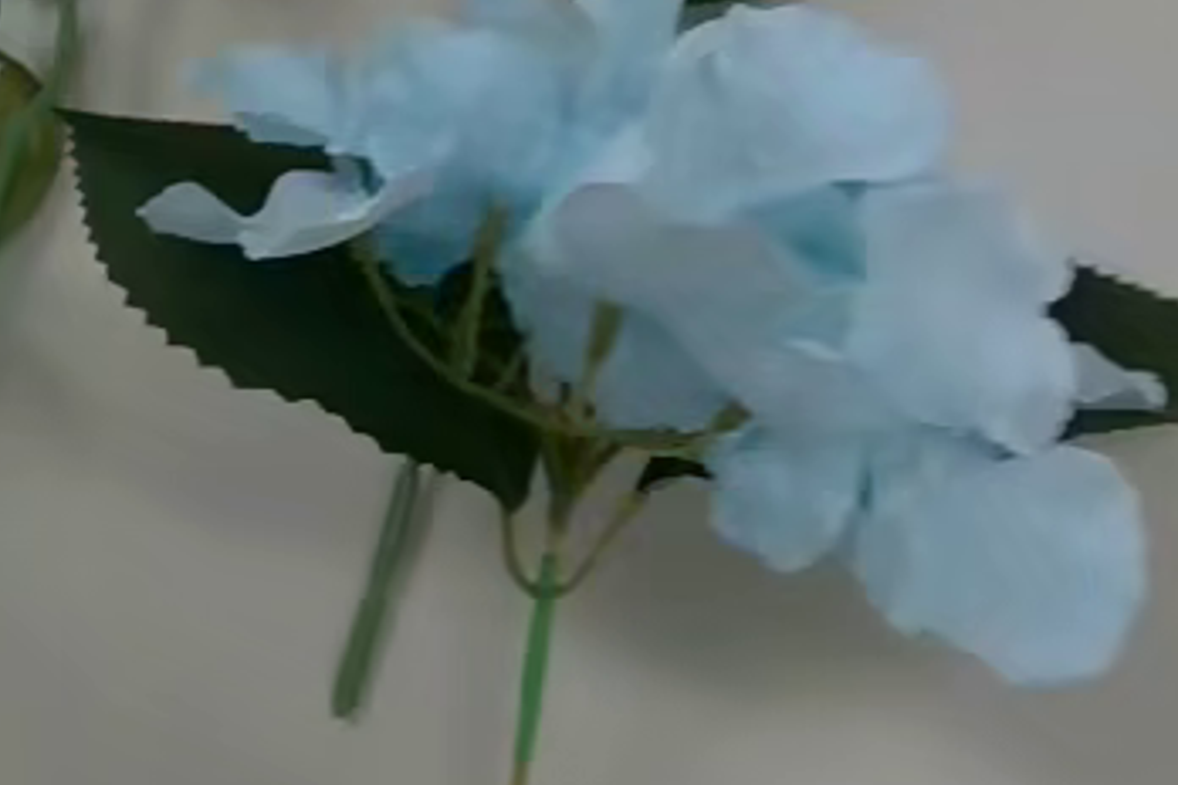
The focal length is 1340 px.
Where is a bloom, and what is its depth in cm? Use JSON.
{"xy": [895, 377], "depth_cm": 18.3}
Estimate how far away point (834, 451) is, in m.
0.19
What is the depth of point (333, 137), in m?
0.21
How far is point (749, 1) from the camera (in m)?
0.29
